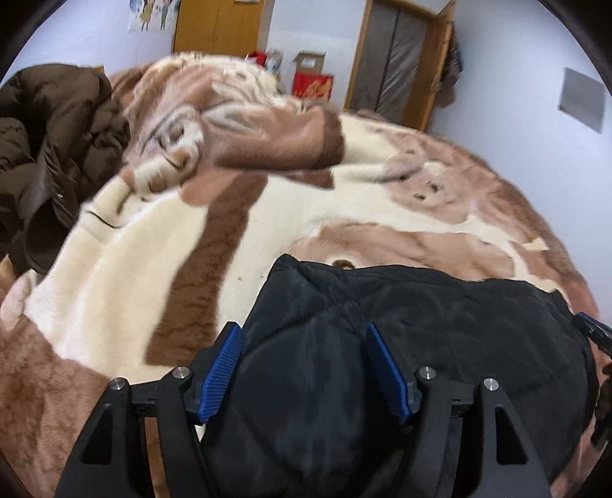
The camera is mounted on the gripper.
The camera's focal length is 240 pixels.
1. Could you tell me how far apart the spot at pixel column 311, row 438 and the spot at pixel column 181, row 130 really are? Tell me briefly.
Approximately 47.7 centimeters.
2. How far do you reckon the black padded garment @ column 440, row 330 is from the spot at pixel column 259, row 388? Tell me briefly.
About 11.7 centimeters apart.
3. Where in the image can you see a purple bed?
I can't see the purple bed here.
4. Find the distance between the spot at pixel column 311, row 354 and the spot at pixel column 286, row 350. Tell me briefly.
They're about 1.3 centimeters apart.
